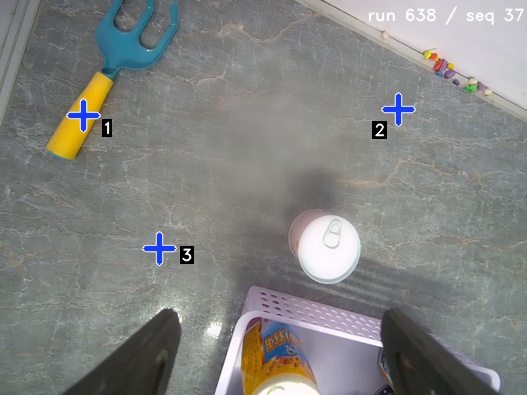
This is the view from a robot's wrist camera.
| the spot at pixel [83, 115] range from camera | 266 millimeters |
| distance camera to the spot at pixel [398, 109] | 314 millimeters |
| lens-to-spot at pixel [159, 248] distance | 299 millimeters |
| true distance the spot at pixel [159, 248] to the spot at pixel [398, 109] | 381 millimeters |
